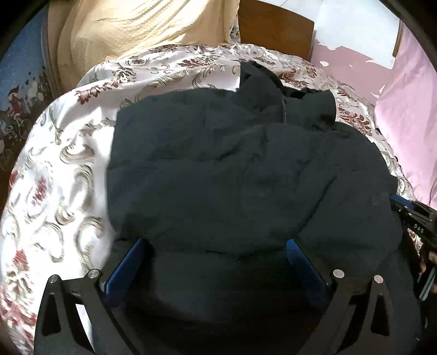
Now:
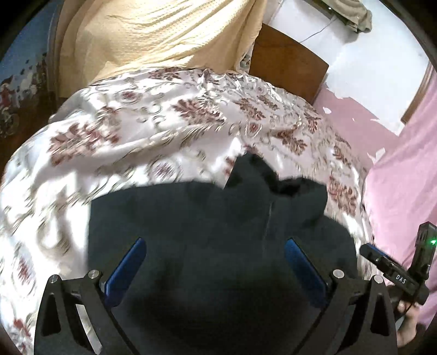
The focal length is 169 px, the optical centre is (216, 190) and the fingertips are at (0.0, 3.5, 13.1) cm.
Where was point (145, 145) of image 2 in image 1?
[162, 79]
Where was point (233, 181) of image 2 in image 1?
[243, 80]
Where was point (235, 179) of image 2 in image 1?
[245, 77]
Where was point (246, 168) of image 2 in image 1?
[252, 69]
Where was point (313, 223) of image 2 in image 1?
[331, 123]
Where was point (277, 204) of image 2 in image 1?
[288, 102]
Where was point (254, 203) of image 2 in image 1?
[266, 93]
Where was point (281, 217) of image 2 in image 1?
[295, 110]
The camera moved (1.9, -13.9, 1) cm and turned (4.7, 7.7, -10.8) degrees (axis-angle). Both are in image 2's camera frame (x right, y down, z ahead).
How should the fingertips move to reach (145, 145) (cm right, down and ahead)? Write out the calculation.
In image 1: (162, 79)
Lens distortion: too large to triangulate
Depth by eye ≈ 26.3 cm
Right of the camera ≈ -12.0 cm
Down from the camera ≈ -7.7 cm
Offset = (right, down, depth) - fingertips = (-12.0, -7.7, 26.3) - (0.0, 3.5, 13.1) = (-12.0, -11.2, 13.2) cm
Would the fingertips close on that exact spot? no
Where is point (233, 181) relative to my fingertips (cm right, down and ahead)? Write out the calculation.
In image 1: (243, 80)
Lens distortion: too large to triangulate
Depth by eye ≈ 23.9 cm
Right of the camera = (x - centre x) * depth / focal length = (233 - 216) * 23.9 / 169 = 2.4 cm
Down from the camera = (y - centre y) * depth / focal length = (181 - 190) * 23.9 / 169 = -1.3 cm
Offset = (right, down, depth) - fingertips = (2.4, -1.3, 23.9) - (0.0, 3.5, 13.1) = (2.4, -4.8, 10.8) cm
Would the fingertips close on that exact spot? no
